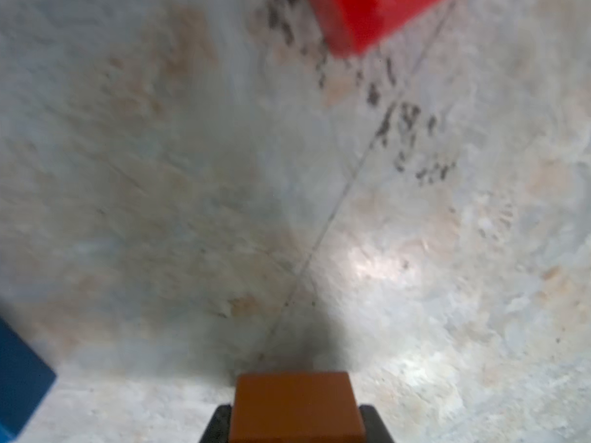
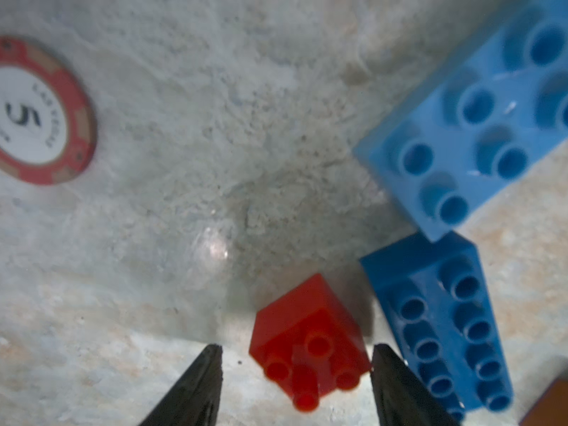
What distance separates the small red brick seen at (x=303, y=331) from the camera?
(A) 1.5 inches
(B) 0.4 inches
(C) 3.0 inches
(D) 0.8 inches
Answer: (C)
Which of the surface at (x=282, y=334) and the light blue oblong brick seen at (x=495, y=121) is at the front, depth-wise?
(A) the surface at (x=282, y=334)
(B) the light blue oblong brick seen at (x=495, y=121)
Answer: (B)
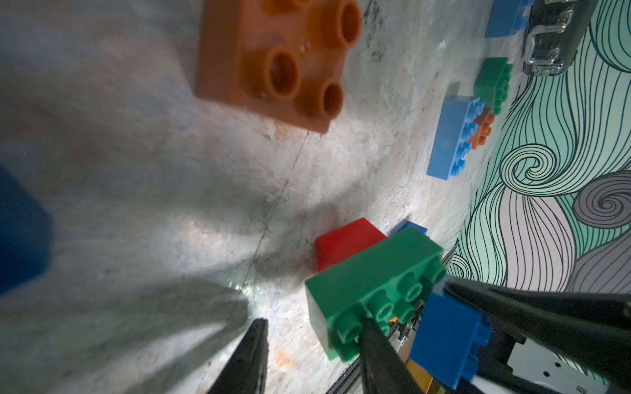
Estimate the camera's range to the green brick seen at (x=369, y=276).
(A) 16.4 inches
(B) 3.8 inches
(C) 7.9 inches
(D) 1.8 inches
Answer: (B)
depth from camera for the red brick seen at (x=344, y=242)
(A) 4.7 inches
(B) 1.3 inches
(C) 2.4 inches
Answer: (A)
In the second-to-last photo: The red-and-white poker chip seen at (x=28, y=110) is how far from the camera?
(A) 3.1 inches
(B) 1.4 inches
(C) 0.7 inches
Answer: (A)
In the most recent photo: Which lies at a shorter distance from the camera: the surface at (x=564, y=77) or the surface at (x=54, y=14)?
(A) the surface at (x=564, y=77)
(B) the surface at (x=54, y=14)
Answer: (B)
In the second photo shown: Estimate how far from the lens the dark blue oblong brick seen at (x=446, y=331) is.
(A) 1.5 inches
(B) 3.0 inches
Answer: (B)
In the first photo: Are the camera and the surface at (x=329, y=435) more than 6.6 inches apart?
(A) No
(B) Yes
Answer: (A)
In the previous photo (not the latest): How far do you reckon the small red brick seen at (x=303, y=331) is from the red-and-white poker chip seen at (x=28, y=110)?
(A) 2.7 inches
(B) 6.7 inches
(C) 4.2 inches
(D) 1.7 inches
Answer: (C)
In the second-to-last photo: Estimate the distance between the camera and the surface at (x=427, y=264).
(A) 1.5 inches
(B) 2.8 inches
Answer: (B)
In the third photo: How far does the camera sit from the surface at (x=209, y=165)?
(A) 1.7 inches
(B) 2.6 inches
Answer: (B)
